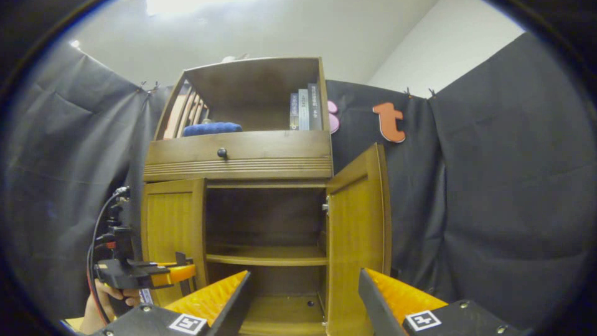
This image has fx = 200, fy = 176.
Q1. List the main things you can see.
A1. Wooden cabinet, books, dark curtains, orange letter, robot grippers

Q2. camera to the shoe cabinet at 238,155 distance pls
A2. 50.6 cm

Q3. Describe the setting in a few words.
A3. Indoor area enclosed by dark curtains

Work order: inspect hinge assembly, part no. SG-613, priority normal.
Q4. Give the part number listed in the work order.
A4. The part number listed is SG-613.

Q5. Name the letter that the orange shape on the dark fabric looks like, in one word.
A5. t

